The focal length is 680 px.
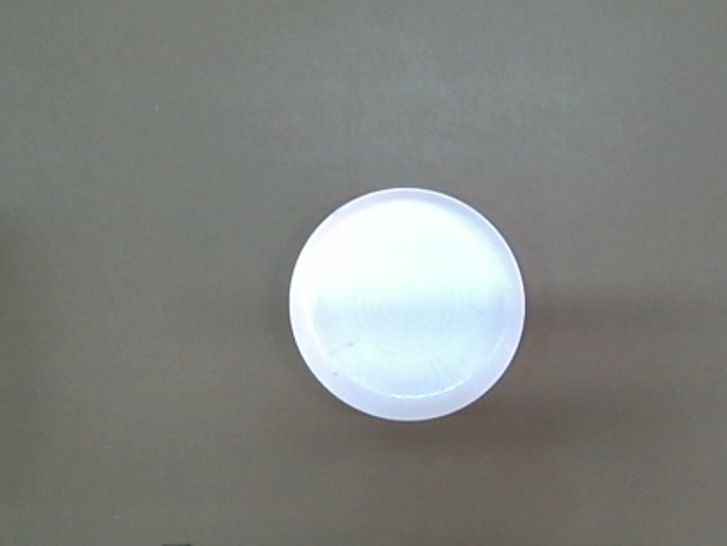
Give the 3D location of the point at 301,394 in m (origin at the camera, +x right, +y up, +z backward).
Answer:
(-0.051, -0.102, -0.574)

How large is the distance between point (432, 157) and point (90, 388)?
34.8cm

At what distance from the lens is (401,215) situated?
542 mm

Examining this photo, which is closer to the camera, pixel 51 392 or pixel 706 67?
pixel 706 67

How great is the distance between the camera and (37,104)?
57.8cm

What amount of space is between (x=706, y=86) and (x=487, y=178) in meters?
0.181

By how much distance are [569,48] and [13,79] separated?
43.5cm

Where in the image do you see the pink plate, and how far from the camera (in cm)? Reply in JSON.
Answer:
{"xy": [408, 302], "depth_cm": 55.0}

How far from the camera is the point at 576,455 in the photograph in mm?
546

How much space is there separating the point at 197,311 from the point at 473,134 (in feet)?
0.873

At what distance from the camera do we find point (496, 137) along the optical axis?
0.528 metres

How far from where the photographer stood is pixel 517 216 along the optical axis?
1.747 ft

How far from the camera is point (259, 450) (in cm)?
58.5

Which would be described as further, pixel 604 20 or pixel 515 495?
pixel 515 495

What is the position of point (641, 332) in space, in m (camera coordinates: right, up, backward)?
(0.226, -0.048, -0.527)

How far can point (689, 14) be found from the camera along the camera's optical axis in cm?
49.7

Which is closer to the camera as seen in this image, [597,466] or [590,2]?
[590,2]

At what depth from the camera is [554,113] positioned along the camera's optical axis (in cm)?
52.0
